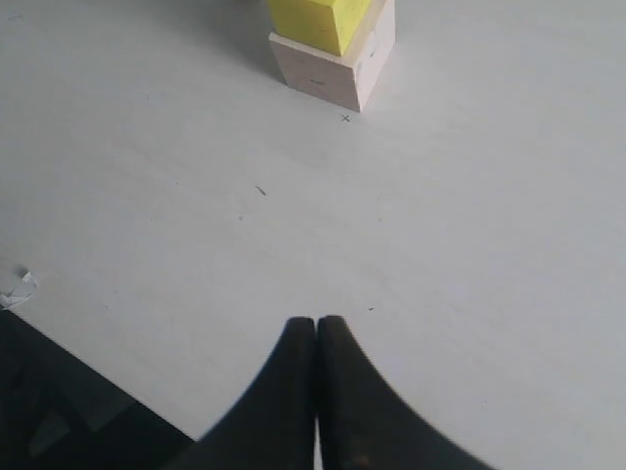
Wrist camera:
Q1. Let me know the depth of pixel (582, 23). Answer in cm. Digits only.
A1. 44.9

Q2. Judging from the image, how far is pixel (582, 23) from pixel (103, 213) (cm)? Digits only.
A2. 48.8

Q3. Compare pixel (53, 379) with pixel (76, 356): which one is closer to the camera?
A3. pixel (76, 356)

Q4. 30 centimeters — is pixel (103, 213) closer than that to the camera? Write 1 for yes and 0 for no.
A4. 0

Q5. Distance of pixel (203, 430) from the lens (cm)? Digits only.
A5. 43.6

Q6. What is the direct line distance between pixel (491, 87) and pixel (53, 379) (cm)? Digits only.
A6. 55.4

